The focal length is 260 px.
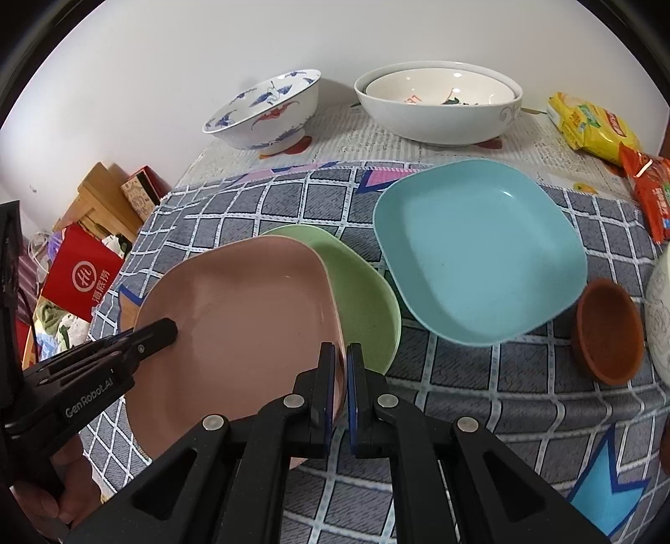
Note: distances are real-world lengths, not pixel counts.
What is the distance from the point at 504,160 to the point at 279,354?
0.904ft

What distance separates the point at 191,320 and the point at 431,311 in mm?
169

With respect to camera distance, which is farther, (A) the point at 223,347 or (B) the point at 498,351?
(A) the point at 223,347

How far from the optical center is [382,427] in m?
0.070

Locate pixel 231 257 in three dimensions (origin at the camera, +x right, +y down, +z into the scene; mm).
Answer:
(-77, -20, 171)

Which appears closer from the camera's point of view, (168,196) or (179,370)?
(179,370)

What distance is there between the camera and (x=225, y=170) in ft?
1.116

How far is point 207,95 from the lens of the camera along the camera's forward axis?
1.152 feet

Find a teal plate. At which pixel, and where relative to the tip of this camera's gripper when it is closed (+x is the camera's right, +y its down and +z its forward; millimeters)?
(478, 251), offset (99, -61, 39)

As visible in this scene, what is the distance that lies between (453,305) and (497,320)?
0.032 metres

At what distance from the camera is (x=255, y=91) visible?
1.050 ft

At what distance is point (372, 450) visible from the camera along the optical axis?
0.065 meters

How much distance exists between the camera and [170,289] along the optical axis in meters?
0.164

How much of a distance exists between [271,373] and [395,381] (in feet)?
0.239

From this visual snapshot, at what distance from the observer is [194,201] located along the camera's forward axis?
311mm

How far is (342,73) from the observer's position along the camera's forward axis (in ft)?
0.992

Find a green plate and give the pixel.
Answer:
[360, 293]

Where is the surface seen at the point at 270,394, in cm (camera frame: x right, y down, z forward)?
(-4.0, 6.2, 13.2)

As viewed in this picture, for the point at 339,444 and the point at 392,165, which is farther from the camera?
the point at 392,165
